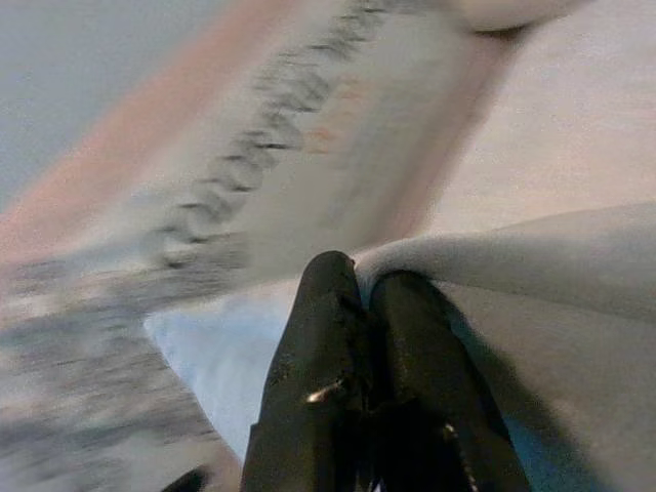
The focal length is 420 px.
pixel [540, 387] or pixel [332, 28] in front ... Pixel [540, 387]
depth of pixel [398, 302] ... 7.4 cm
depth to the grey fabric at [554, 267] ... 8.5 cm
